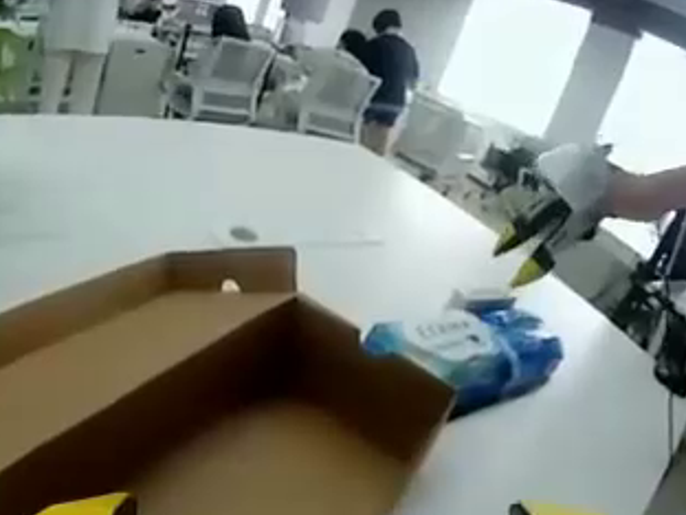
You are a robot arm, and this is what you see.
The Euclidean distance from the wipes pack located at 469,351 to the brown cardboard shoe box located at 183,395 measures 275 mm.
In this image, the depth of the wipes pack located at 469,351 is roughly 437 mm.
The spot at pixel 660,478 and the brown cardboard shoe box located at 183,395 differ in depth, and the closer of them is the brown cardboard shoe box located at 183,395.
The spot at pixel 113,377 has a depth from the camera of 255 mm.
The spot at pixel 130,282 has a depth from the camera of 402 mm.
In this photo, of the spot at pixel 53,137 and the spot at pixel 333,436, the more distant one is the spot at pixel 53,137.
The spot at pixel 47,359 sits 291 mm from the camera.
From where the picture was taken, the spot at pixel 227,16 is about 2774 mm away.
